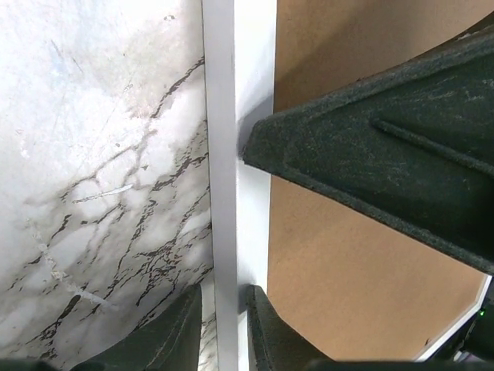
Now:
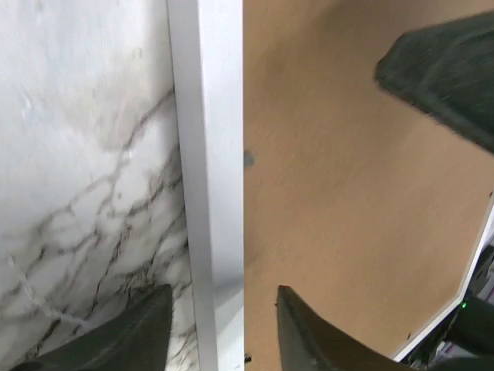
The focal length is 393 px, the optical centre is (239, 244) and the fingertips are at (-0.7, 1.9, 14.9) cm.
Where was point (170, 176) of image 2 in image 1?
[197, 151]
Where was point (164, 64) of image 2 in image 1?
[196, 31]
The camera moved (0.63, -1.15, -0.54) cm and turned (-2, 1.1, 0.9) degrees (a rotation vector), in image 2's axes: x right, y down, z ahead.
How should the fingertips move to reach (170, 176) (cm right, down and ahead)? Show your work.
Same point in image 1: (197, 151)
Lens distortion: small
Without the rotation = (197, 151) rotated by (2, -1.1, -0.9) degrees = (187, 137)
Parallax in y = 137 - 176 = -39 px
Pixels from centre = 137 - 244 = -107 px
Depth = (focal length * move down - pixels from centre * move ahead) / parallax = (393 * (-1.15) - (-107) * (-0.54)) / (-39) = (-451.95 - 57.78) / (-39) = -509.73 / (-39) = 13.1 cm
Right of the camera = (x - centre x) * depth / focal length = (170 - 239) * 13.1 / 393 = -2.3 cm
Down from the camera = (y - centre y) * depth / focal length = (176 - 244) * 13.1 / 393 = -2.3 cm
Offset = (right, down, depth) - fingertips = (-2.3, -2.3, 13.1) - (-0.7, 1.9, 14.9) = (-1.6, -4.2, -1.8) cm
Between the fingers? no
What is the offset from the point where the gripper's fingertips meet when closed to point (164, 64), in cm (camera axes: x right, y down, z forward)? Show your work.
Same point in image 1: (196, 31)
Lens distortion: small
Without the rotation = (196, 31) rotated by (2, -1.1, -0.9) degrees = (184, 13)
Parallax in y = 13 - 64 = -51 px
Pixels from centre = 13 - 244 = -231 px
Depth = (focal length * move down - pixels from centre * move ahead) / parallax = (393 * (-1.15) - (-231) * (-0.54)) / (-51) = (-451.95 - 124.74) / (-51) = -576.69 / (-51) = 11.3 cm
Right of the camera = (x - centre x) * depth / focal length = (164 - 239) * 11.3 / 393 = -2.2 cm
Down from the camera = (y - centre y) * depth / focal length = (64 - 244) * 11.3 / 393 = -5.2 cm
Offset = (right, down, depth) - fingertips = (-2.2, -5.2, 11.3) - (-0.7, 1.9, 14.9) = (-1.5, -7.1, -3.6) cm
Between the fingers? no
